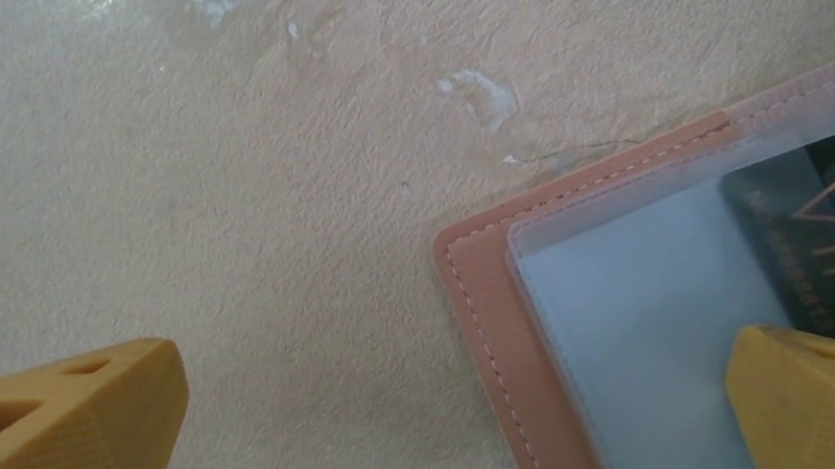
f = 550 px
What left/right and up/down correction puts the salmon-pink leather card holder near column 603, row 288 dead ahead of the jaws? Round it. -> 0.03 metres right; 0.01 metres up
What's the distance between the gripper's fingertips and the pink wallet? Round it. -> 0.02 metres
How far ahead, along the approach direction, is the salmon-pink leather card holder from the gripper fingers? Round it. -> 0.01 metres
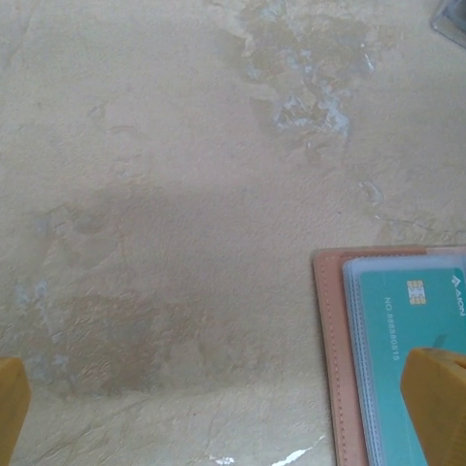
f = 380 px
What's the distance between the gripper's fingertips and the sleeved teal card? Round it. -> 0.12 metres
